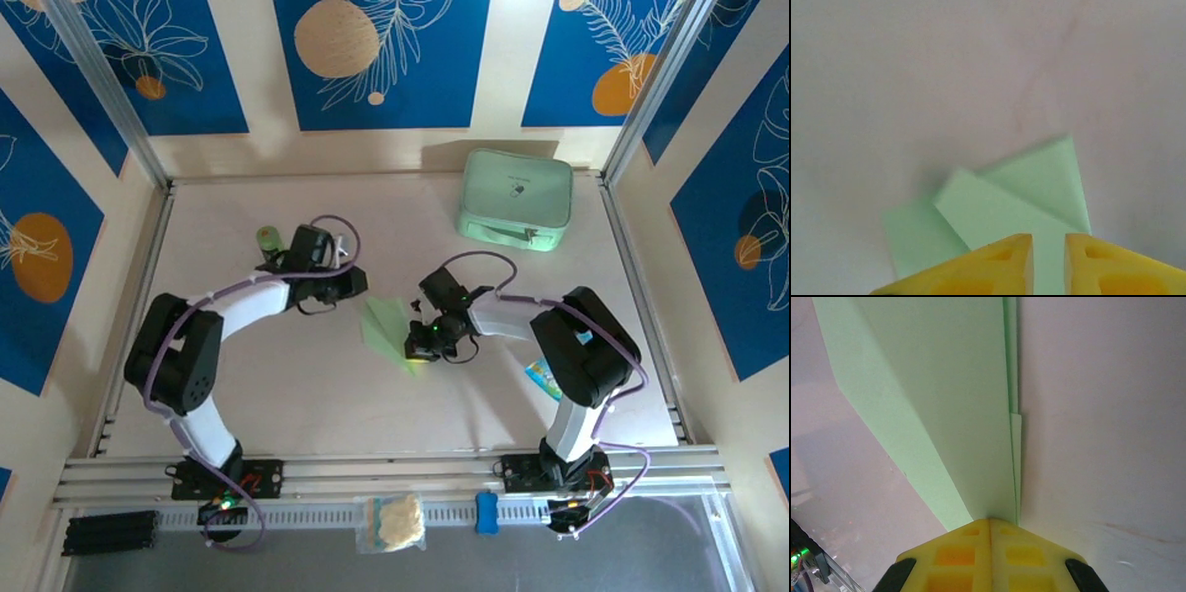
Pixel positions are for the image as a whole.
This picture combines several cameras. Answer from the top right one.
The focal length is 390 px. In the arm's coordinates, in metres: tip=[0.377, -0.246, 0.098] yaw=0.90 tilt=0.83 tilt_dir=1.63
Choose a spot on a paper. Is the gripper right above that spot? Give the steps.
Paper: pixel (1020, 200)
Spot straight below the gripper: (925, 208)
Error right in the picture ≈ 0.046 m
Error up in the picture ≈ -0.002 m
Picture right, in the arm's axes = (cos(yaw), sin(yaw)) = (cos(0.90), sin(0.90)) = (0.622, 0.783)
Picture up, in the arm's axes = (-sin(yaw), cos(yaw)) = (-0.783, 0.622)
Move = error right × picture right + error up × picture up = 0.046 × (0.622, 0.783) + (-0.002) × (-0.783, 0.622) = (0.030, 0.035) m
Target = tip + move = (0.377, -0.246) + (0.030, 0.035) = (0.407, -0.211) m
Distance to move = √(0.030² + 0.035²) = 0.046 m
Lined up (within 0.02 m)? 0.046 ≥ 0.02, so no
